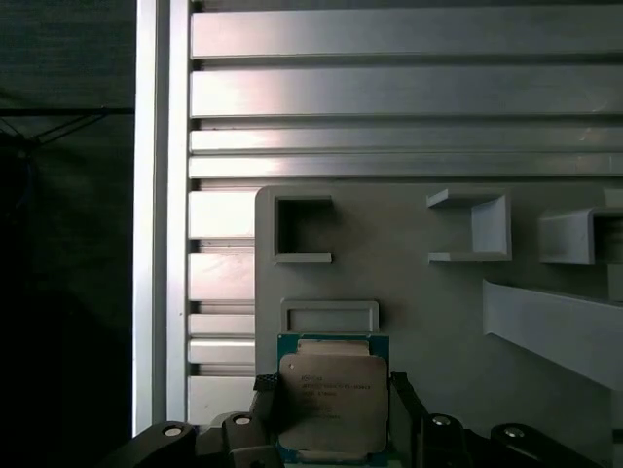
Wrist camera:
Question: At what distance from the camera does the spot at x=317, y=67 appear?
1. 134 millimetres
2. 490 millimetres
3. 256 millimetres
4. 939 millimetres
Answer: 3

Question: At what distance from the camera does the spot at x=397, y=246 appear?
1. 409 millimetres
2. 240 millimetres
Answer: 2

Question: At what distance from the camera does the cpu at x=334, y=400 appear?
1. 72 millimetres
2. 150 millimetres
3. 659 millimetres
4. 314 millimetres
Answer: 2

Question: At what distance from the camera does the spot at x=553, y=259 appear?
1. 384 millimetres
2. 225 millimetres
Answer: 2

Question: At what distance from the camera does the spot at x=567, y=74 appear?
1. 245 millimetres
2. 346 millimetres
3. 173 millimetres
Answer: 1

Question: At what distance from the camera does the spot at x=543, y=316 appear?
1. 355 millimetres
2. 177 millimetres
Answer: 2

